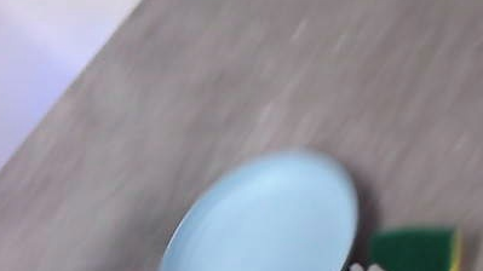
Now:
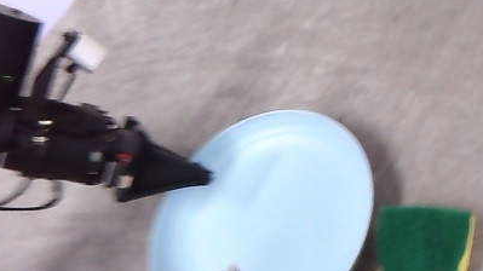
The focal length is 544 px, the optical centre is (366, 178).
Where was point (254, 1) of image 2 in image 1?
[237, 76]
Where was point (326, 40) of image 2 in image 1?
[306, 101]
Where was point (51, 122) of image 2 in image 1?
moved
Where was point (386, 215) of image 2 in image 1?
[377, 241]
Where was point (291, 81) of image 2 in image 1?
[276, 140]
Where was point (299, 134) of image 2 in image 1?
[288, 183]
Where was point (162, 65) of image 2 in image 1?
[152, 139]
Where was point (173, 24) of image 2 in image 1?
[161, 102]
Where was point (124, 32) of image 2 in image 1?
[112, 113]
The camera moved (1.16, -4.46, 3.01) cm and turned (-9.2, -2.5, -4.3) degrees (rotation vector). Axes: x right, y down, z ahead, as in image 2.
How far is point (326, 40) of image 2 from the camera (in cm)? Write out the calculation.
In image 1: (306, 101)
Lens distortion: small
Without the rotation = (306, 101) rotated by (9.2, 2.5, 4.3) degrees = (338, 6)
Disparity in y = 6 - 40 = -34 px
Pixels from centre = 6 - 178 = -172 px
Depth = (focal length * move down - pixels from centre * move ahead) / disparity = (544 * (-4.46) - (-172) * 3.01) / (-34) = (-2426.24 - (-517.72)) / (-34) = -1908.52 / (-34) = 56.1 cm
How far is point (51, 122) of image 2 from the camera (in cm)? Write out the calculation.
In image 1: it moved, so can't triangulate
Depth by eye: about 38.1 cm
